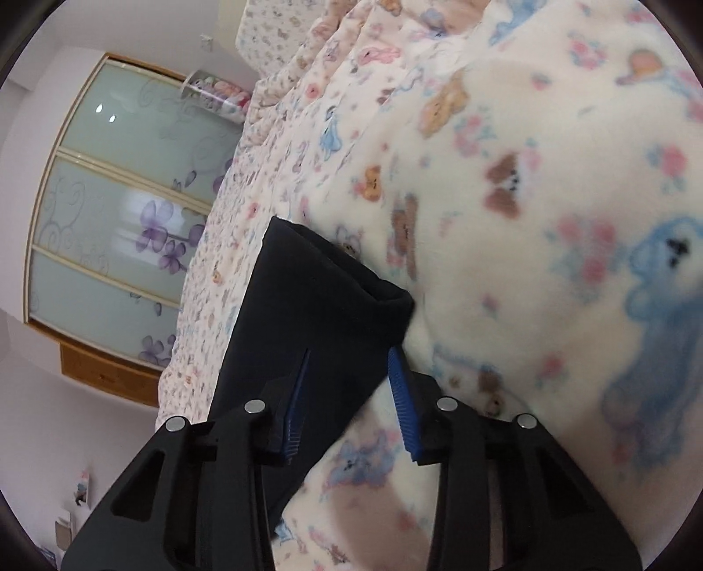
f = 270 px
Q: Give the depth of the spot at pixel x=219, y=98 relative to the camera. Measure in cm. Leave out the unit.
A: 138.5
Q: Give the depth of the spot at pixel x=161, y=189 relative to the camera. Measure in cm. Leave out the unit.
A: 163.8
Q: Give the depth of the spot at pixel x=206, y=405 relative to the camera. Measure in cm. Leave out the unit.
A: 38.1
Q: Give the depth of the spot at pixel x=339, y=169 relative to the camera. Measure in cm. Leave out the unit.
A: 18.2
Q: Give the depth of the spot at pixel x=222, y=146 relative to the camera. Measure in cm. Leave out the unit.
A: 177.1
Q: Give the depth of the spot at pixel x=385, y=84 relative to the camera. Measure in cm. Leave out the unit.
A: 17.7
